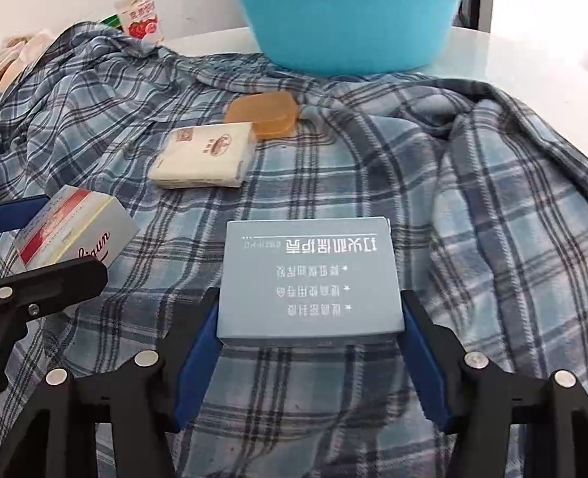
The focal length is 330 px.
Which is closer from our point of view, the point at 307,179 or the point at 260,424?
the point at 260,424

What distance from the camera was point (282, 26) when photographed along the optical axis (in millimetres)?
251

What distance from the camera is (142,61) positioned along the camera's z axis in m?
0.396

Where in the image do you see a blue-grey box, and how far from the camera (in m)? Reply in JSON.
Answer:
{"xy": [312, 277], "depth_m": 0.111}

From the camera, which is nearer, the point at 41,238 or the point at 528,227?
the point at 41,238

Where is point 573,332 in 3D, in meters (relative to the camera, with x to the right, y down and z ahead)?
(0.146, 0.054, 0.121)

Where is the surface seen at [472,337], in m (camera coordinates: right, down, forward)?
(0.088, 0.051, 0.141)

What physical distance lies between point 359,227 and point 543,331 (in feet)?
0.385

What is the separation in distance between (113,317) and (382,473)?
0.169m

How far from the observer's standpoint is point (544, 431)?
0.051m

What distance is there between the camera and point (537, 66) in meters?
0.288

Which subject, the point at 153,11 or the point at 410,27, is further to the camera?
the point at 153,11

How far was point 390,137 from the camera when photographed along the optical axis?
199 millimetres

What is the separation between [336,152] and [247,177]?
2.73 inches

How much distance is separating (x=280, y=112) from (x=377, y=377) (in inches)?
7.94

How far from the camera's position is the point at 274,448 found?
12.2cm

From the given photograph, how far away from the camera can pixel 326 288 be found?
0.108 metres

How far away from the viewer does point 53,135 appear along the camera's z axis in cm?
29.7
